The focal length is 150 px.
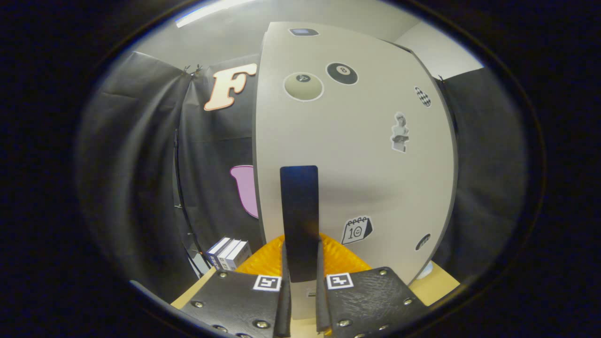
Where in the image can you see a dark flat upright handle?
(299, 206)

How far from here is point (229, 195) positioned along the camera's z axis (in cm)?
41.0

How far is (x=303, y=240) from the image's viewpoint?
0.415ft

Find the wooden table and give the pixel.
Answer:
[439,281]

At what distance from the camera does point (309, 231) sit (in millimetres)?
127

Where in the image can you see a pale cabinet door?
(375, 178)
